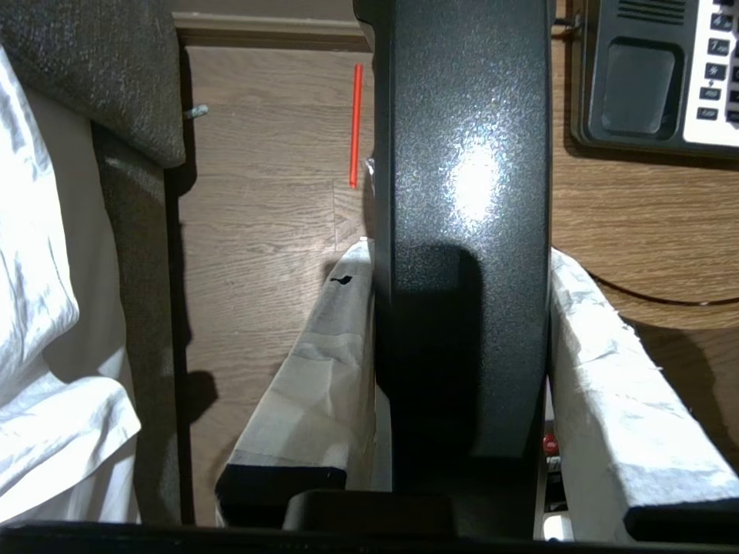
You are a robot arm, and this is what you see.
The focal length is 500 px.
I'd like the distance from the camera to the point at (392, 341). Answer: 0.089 meters
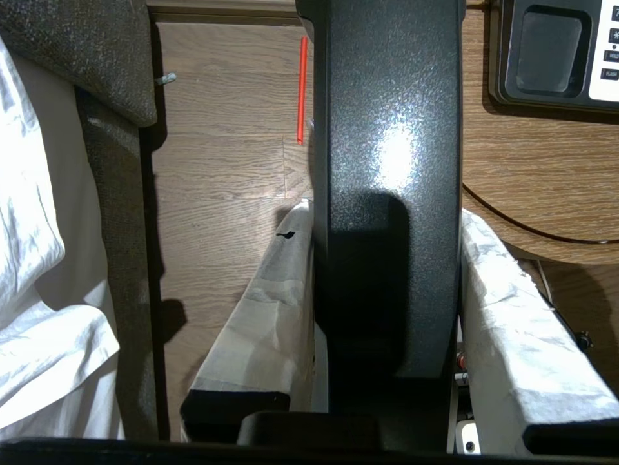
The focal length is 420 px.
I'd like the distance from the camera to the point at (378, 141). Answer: 0.087 meters
